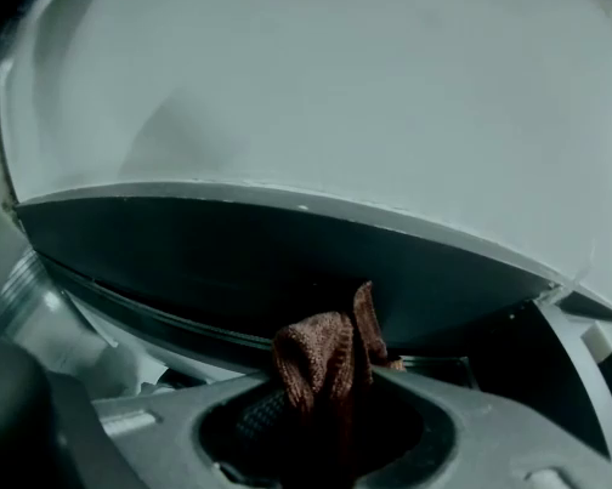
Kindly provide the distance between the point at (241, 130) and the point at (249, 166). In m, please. approx. 0.022 m
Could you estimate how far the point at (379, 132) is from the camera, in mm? approx. 89 mm
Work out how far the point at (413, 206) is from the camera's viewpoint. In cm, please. approx. 10.2 cm
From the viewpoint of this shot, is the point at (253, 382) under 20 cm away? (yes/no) yes
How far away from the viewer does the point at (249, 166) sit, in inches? approx. 4.3 in
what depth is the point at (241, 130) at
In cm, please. approx. 10.0 cm
